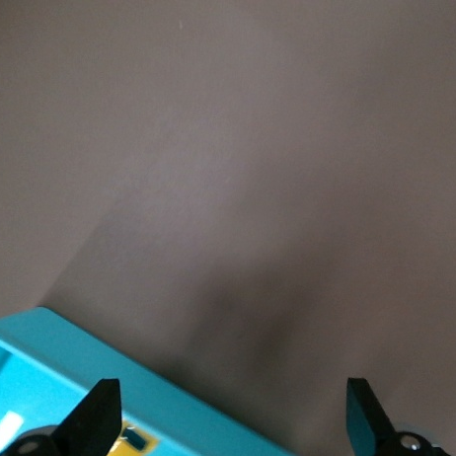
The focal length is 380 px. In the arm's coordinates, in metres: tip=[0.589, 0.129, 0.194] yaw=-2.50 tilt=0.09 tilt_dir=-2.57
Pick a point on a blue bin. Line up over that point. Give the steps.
Blue bin: pixel (15, 372)
Where the gripper would land: (229, 290)
Error right in the image ≈ -0.187 m
Error up in the image ≈ -0.064 m
Image right, in the arm's axes = (cos(yaw), sin(yaw)) = (cos(-2.50), sin(-2.50)) = (-0.801, -0.598)
Image up, in the arm's axes = (-sin(yaw), cos(yaw)) = (0.598, -0.801)
Move = error right × image right + error up × image up = -0.187 × (-0.801, -0.598) + (-0.064) × (0.598, -0.801) = (0.112, 0.163) m
Goal = tip + move = (0.589, 0.129) + (0.112, 0.163) = (0.701, 0.292) m
Distance to move = √(0.112² + 0.163²) = 0.198 m
Already lined up (within 0.02 m)? 0.198 ≥ 0.02, so no
